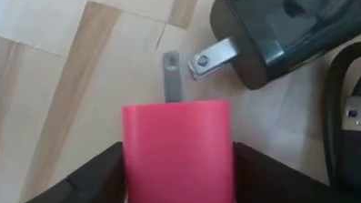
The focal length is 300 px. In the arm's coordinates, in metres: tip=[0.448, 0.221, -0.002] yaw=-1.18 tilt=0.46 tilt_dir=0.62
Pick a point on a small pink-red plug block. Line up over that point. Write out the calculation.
Small pink-red plug block: pixel (177, 168)
Going straight down, the gripper lands at: (178, 152)
Error right in the image ~ 0.000 m
Error up in the image ~ -0.003 m
Image right, in the arm's axes = (cos(yaw), sin(yaw)) = (cos(-1.18), sin(-1.18)) = (0.381, -0.925)
Image up, in the arm's axes = (-sin(yaw), cos(yaw)) = (0.925, 0.381)
Move = error right * image right + error up * image up = 0.000 * (0.381, -0.925) + (-0.003) * (0.925, 0.381) = (-0.003, -0.001) m
New position = tip + move = (0.448, 0.221) + (-0.003, -0.001) = (0.445, 0.220) m
Distance to move = sqrt((-0.003)**2 + (-0.001)**2) = 0.003 m
Lined up already (within 0.02 m)? 0.003 < 0.02, so yes
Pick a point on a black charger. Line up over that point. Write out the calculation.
Black charger: pixel (295, 13)
Going straight down, the gripper lands at: (178, 152)
Error right in the image ~ 0.034 m
Error up in the image ~ 0.041 m
Image right, in the arm's axes = (cos(yaw), sin(yaw)) = (cos(-1.18), sin(-1.18)) = (0.381, -0.925)
Image up, in the arm's axes = (-sin(yaw), cos(yaw)) = (0.925, 0.381)
Move = error right * image right + error up * image up = 0.034 * (0.381, -0.925) + 0.041 * (0.925, 0.381) = (0.051, -0.016) m
New position = tip + move = (0.448, 0.221) + (0.051, -0.016) = (0.499, 0.205) m
Distance to move = sqrt(0.051**2 + (-0.016)**2) = 0.053 m
Lined up already (within 0.02 m)? 0.053 >= 0.02, so no
